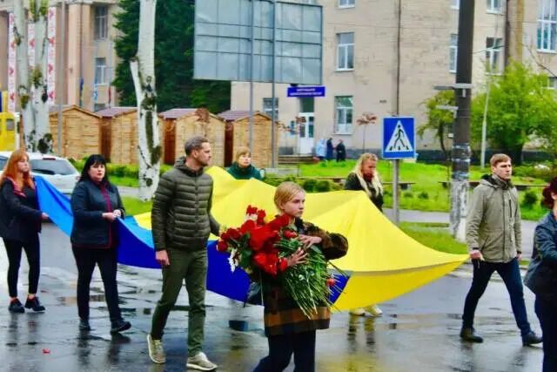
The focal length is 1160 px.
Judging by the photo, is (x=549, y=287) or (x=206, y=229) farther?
(x=206, y=229)

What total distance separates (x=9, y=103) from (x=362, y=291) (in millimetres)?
57430

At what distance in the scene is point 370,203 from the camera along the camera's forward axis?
1212 cm

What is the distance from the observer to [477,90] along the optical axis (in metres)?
62.5

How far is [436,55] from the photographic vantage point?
2452 inches

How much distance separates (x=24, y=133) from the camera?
3944cm

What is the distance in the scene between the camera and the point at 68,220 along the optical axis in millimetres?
13086

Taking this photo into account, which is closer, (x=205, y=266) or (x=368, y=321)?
(x=205, y=266)

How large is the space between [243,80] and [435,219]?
279 inches

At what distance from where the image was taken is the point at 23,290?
1470 centimetres

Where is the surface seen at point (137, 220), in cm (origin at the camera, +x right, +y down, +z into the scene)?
(-172, 43, 1422)

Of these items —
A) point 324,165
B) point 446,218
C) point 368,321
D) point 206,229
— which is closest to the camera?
point 206,229

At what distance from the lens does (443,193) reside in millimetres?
40000

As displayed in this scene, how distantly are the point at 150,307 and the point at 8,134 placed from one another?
127 feet

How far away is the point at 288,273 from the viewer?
305 inches

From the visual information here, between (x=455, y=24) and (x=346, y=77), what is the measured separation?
6519 millimetres

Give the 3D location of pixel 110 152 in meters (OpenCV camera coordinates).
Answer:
(-8.03, -1.63, 55.69)

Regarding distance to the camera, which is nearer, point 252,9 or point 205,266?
point 205,266

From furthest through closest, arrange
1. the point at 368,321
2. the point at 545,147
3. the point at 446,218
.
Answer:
the point at 545,147
the point at 446,218
the point at 368,321

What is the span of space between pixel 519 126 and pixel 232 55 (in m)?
28.9

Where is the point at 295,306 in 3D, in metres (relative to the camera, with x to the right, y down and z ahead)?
(0.11, 0.80, 7.74)

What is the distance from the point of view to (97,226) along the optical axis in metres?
11.3

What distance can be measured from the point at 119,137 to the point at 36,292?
41446mm
